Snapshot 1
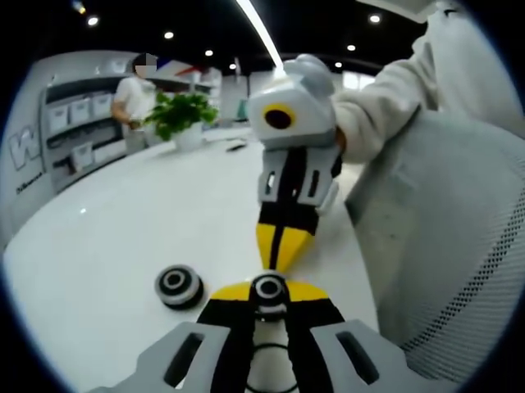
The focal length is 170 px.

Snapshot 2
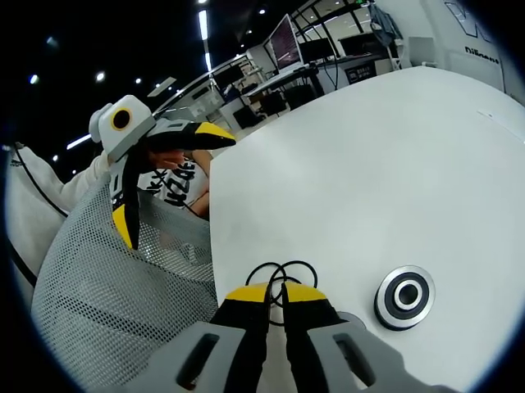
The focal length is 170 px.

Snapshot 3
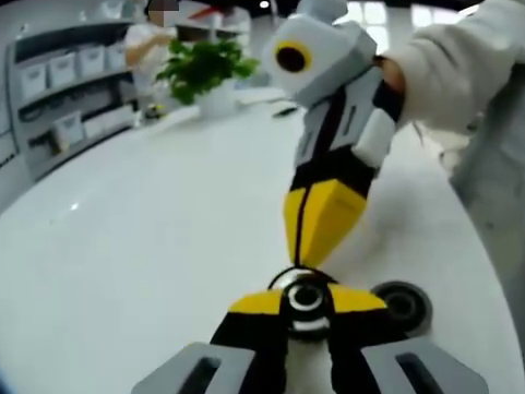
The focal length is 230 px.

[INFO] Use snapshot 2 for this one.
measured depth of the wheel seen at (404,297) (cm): 6.9
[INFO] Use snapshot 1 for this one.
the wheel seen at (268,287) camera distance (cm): 12.3
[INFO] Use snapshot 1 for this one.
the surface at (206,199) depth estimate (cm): 29.2
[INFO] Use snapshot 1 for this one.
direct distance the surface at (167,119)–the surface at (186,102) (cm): 11.7
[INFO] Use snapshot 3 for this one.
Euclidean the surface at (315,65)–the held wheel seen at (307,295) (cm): 14.7
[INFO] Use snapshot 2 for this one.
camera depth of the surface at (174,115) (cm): 429.7
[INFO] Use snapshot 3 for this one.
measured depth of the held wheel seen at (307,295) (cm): 11.6
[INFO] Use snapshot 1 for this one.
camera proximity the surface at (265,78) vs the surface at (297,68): surface at (297,68)
